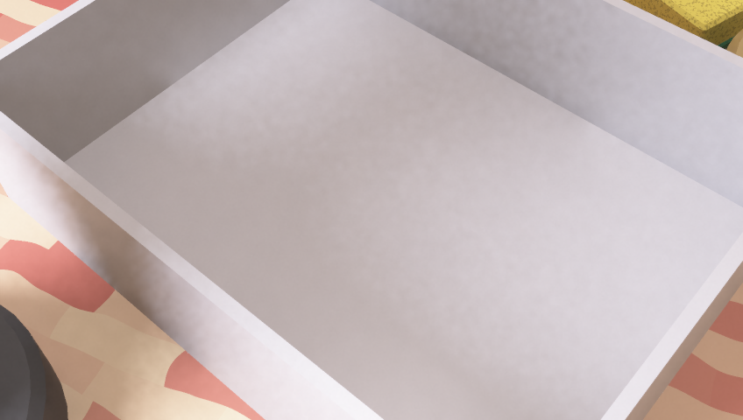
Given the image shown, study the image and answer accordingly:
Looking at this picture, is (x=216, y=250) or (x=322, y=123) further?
(x=322, y=123)

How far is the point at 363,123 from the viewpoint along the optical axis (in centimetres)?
41.8

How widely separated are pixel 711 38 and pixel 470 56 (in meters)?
0.12

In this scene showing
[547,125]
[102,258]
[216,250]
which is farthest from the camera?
[547,125]

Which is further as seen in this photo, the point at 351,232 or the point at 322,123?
the point at 322,123

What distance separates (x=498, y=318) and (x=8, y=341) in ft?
0.60

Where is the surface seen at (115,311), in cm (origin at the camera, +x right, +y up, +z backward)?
(-10.5, -4.1, -36.1)

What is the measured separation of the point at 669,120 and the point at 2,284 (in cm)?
29.3

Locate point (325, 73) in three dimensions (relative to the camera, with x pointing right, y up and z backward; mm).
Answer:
(-23, 68, -439)

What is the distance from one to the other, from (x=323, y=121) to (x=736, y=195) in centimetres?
18.8

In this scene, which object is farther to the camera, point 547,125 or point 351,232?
point 547,125

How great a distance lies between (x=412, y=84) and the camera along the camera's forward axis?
0.43 meters

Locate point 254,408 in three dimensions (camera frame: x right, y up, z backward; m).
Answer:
(-0.044, -0.075, -0.332)

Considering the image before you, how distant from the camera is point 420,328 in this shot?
0.35 m

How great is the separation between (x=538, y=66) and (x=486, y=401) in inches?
6.58

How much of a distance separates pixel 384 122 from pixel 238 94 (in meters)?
0.07

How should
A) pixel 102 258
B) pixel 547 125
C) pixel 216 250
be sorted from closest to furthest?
pixel 102 258, pixel 216 250, pixel 547 125

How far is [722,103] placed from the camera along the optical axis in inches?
14.05

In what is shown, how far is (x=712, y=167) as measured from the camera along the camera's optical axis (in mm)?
382

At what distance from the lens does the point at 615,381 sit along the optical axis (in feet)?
1.10

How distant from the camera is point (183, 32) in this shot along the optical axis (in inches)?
16.64

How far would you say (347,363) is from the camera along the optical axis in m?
0.34

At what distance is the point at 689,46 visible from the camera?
1.149 feet
